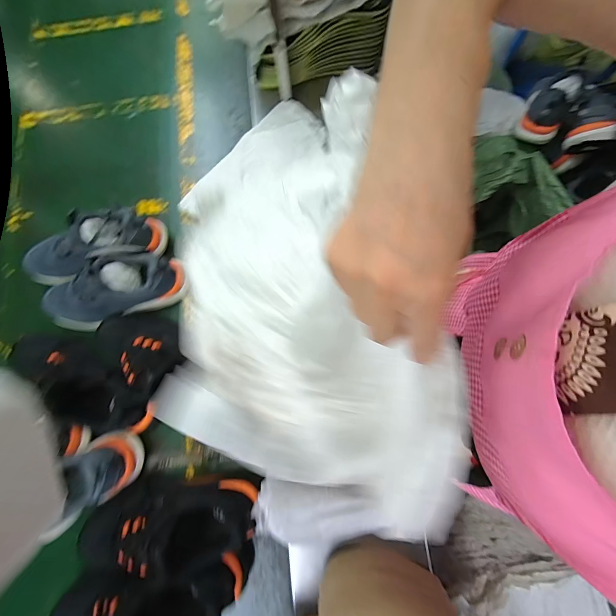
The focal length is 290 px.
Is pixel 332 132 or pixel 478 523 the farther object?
pixel 478 523

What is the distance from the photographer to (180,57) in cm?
79.6

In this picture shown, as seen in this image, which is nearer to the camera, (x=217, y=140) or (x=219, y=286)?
(x=219, y=286)

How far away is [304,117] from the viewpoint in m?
0.636

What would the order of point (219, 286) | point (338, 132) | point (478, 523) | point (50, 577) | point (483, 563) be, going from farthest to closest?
point (478, 523) → point (483, 563) → point (50, 577) → point (219, 286) → point (338, 132)

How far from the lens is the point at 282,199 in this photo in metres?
0.285

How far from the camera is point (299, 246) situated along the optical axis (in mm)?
265

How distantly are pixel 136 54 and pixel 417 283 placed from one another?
118.1cm

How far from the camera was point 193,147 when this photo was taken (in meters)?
0.715

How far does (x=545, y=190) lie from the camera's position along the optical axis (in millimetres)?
758

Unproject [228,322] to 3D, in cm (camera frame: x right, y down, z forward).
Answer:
(-8.3, 1.5, 29.9)

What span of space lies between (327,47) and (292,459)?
776mm

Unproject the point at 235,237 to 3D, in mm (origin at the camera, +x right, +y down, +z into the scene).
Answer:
(-76, -75, 305)

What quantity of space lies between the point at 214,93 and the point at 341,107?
2.378ft

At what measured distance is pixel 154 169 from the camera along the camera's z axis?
0.729 meters

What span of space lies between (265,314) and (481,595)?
2.239 ft

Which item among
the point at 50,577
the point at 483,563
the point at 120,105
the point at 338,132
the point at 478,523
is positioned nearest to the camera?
the point at 338,132

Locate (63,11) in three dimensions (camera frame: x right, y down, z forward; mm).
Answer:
(-852, -1036, 1005)

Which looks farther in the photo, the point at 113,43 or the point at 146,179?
the point at 113,43

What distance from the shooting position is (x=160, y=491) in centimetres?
49.6

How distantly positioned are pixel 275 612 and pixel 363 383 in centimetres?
52.6

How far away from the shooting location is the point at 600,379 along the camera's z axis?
0.149m

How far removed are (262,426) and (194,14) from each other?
125.4 cm
